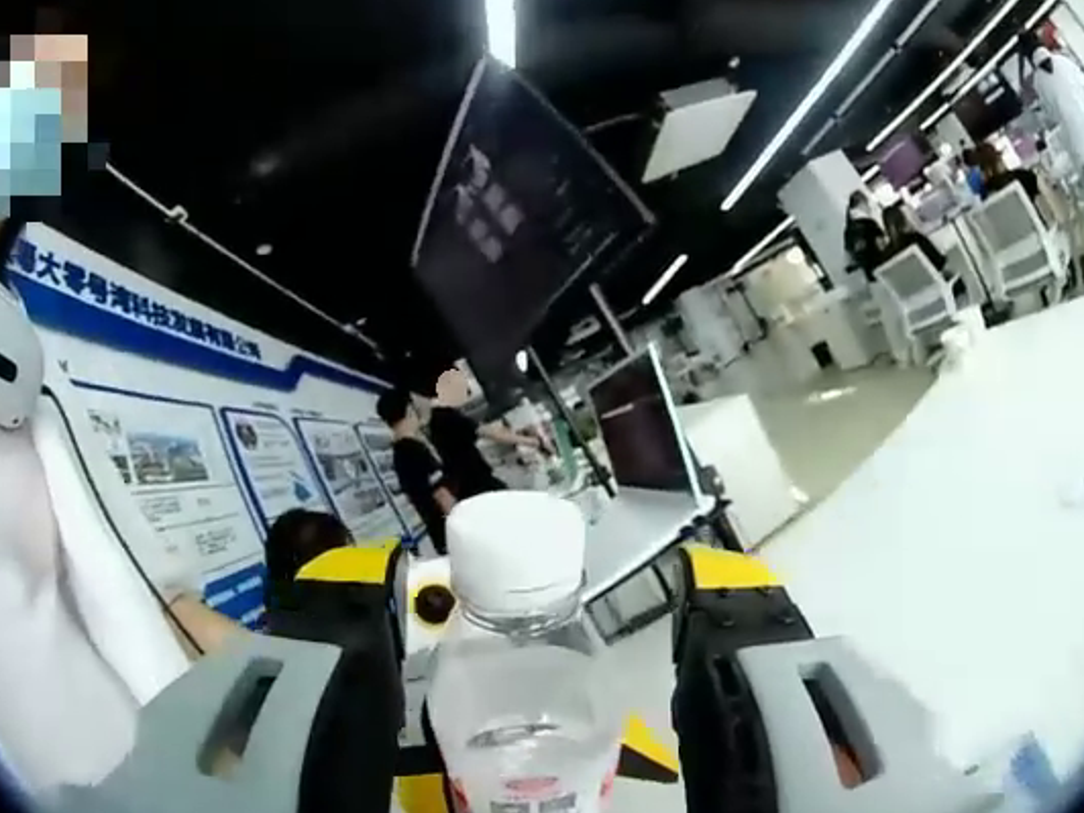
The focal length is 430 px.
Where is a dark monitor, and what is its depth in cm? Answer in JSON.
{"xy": [651, 424], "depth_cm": 64.3}
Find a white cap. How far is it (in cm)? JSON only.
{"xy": [516, 557], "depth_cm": 8.8}
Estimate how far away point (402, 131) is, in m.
2.173
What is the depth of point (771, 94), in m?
3.025
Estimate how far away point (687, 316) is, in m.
5.117
